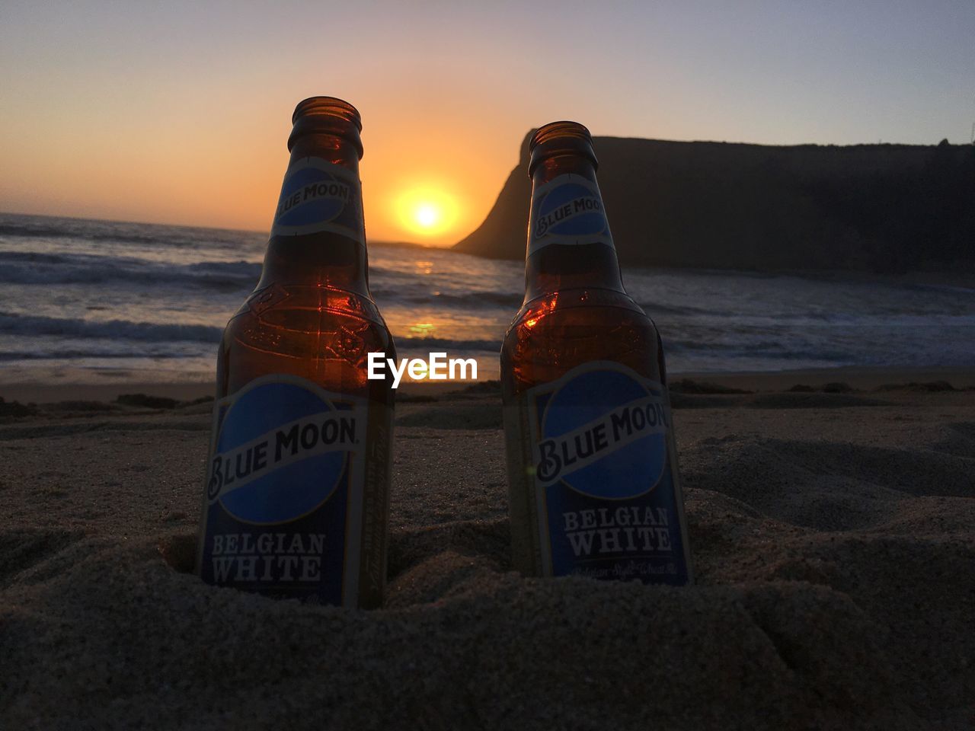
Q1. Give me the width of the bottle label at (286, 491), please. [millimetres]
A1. Something like 76 millimetres.

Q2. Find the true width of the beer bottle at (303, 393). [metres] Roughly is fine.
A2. Somewhere near 0.06 metres.

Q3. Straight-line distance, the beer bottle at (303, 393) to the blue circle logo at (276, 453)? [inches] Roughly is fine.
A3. Roughly 1 inch in a straight line.

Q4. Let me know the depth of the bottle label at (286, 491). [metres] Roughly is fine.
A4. Its depth is about 0.35 metres.

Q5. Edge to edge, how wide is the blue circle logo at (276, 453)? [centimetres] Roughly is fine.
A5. Probably around 5 centimetres.

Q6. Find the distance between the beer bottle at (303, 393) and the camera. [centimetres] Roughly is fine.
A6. Its depth is about 36 centimetres.

